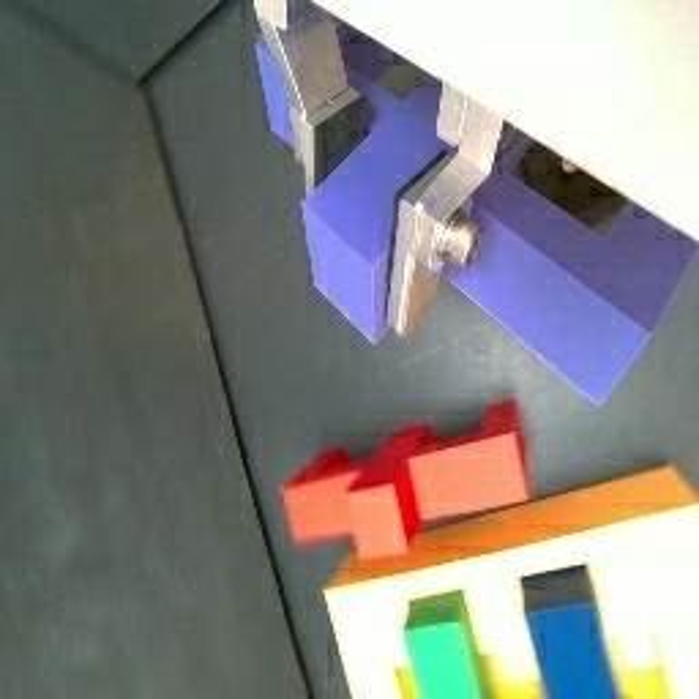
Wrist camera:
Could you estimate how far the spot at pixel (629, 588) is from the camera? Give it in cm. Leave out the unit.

23.6

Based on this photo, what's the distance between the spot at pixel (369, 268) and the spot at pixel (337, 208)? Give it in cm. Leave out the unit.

2.0

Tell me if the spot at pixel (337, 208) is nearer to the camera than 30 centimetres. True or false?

true

